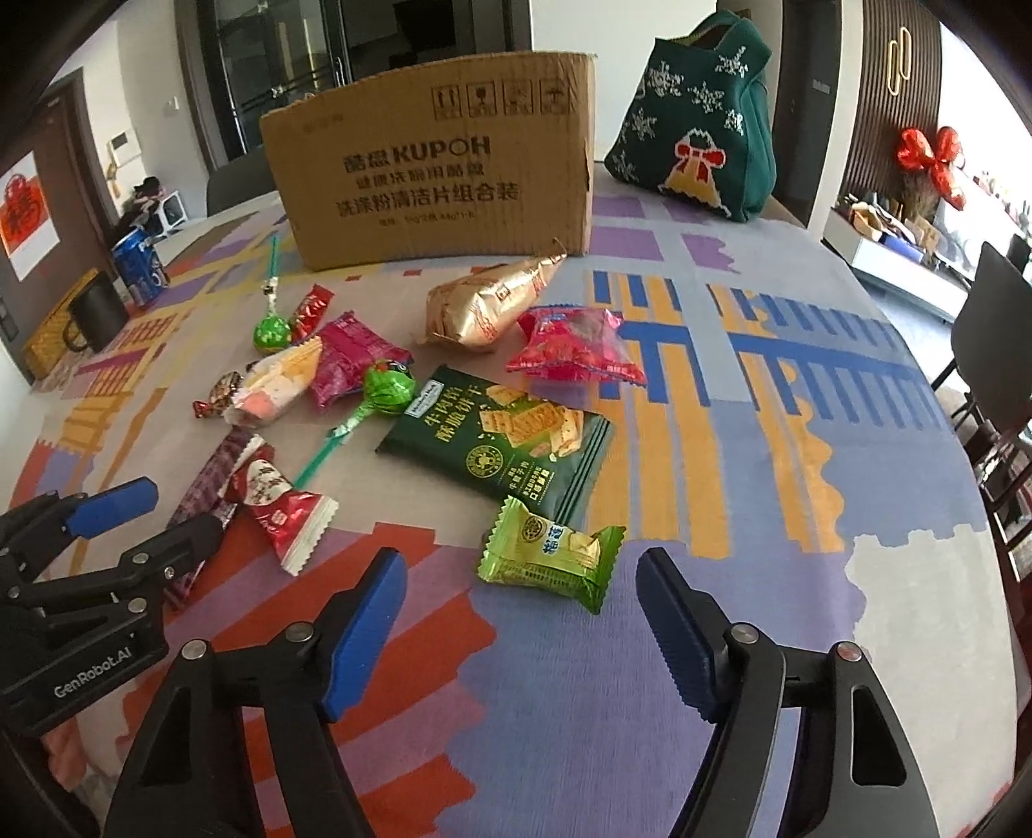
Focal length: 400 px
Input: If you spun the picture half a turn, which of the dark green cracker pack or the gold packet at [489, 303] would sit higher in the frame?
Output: the dark green cracker pack
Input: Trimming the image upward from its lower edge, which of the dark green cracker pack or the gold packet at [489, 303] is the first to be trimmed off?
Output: the dark green cracker pack
